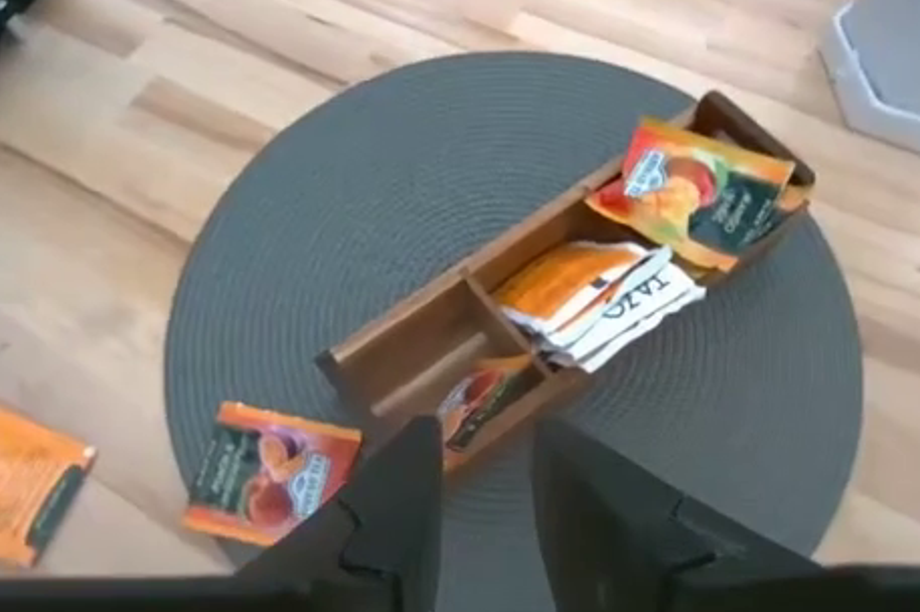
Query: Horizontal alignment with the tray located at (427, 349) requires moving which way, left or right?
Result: It's left for the tray located at (427, 349).
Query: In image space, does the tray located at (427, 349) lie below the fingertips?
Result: No.
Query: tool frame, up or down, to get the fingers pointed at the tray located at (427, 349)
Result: Move the gripper down.
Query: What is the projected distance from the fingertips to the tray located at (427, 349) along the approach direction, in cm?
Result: Roughly 21.2cm ahead of the tips.
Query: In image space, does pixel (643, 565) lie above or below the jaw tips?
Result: In the image, pixel (643, 565) is below the jaw tips.
